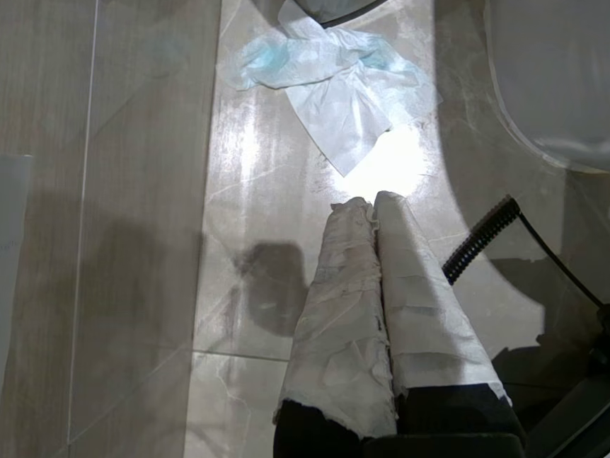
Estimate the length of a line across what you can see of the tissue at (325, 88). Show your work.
True size ≈ 13.9 cm
Edge pixels: (301, 120), (369, 33)
Size in pixels = √((369 − 301)² + (120 − 33)²) = 110 px
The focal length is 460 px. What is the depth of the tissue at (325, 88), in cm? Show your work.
Distance = focal length × true size / size in pixels = 460 × 13.9 / 110 = 58.1 cm
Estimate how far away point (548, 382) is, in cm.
61.5
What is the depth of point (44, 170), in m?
0.28
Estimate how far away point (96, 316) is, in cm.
35.8
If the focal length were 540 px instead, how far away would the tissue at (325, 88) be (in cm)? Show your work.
Distance = focal length × true size / size in pixels = 540 × 13.9 / 110 = 68.2 cm
